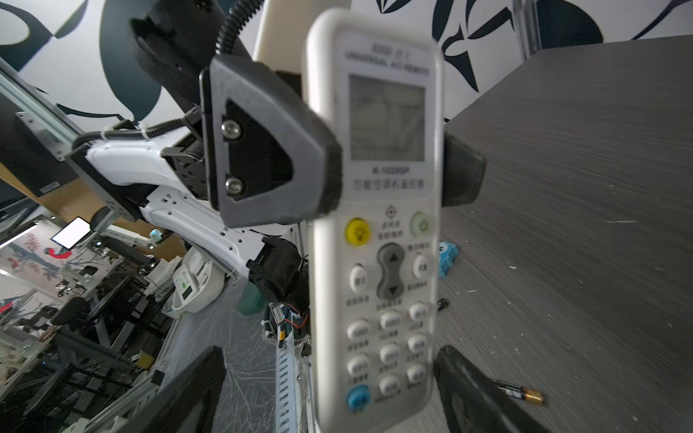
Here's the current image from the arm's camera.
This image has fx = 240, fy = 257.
Would you say the spot at <538, 282> or the greyish screen at <386, 120> is farther from the camera? Return JSON.
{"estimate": "spot at <538, 282>"}
between the spot at <584, 328> and the spot at <410, 129> which is further from camera
Return JSON.
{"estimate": "spot at <584, 328>"}
Estimate, in the real 3D scene, the distance from the spot at <316, 344> to the greyish screen at <386, 120>. Give it in millimeters. Return JSON.
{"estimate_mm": 68}
